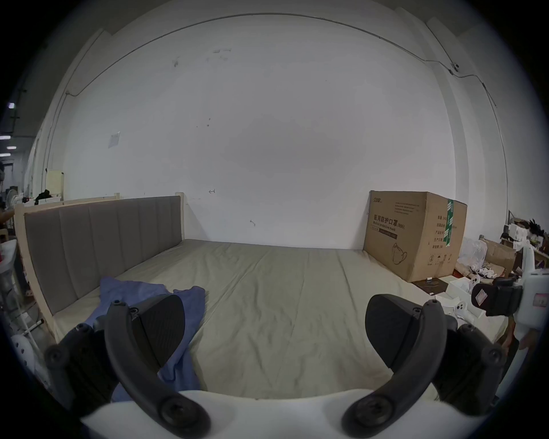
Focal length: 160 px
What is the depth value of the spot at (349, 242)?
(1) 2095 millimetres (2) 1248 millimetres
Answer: 2
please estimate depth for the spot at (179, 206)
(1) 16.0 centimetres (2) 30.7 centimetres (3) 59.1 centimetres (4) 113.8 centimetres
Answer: 4
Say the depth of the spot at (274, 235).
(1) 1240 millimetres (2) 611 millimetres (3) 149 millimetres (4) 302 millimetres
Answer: 1
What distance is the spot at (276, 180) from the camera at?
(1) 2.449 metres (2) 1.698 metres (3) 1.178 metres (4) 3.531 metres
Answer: 3
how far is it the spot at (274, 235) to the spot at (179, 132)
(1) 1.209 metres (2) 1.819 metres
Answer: 1
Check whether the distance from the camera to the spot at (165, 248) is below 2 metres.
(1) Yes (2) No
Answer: 1
